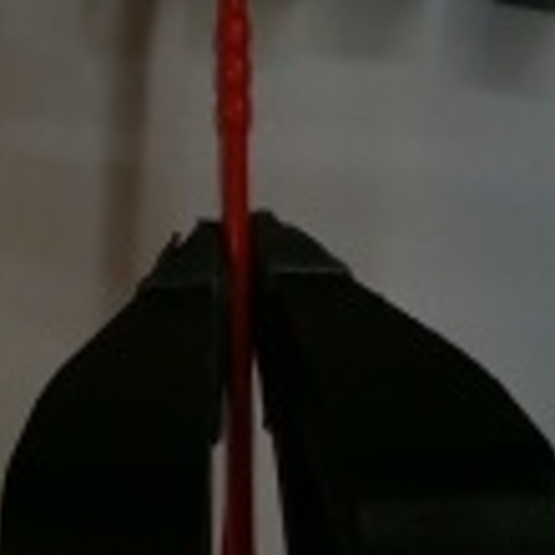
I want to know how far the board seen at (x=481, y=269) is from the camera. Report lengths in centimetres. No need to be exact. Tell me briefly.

23 cm.

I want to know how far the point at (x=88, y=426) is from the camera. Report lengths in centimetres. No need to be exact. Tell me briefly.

8 cm.

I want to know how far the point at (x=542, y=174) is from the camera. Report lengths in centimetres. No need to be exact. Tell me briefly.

23 cm.

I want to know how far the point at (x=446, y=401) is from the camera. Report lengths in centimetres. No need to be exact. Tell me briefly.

9 cm.

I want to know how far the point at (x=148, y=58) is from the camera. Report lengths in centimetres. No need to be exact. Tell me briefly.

23 cm.

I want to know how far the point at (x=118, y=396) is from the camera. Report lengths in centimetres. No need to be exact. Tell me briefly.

9 cm.

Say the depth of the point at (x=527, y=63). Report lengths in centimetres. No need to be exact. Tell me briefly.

23 cm.

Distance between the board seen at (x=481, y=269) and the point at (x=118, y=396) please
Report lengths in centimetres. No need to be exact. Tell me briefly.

17 cm

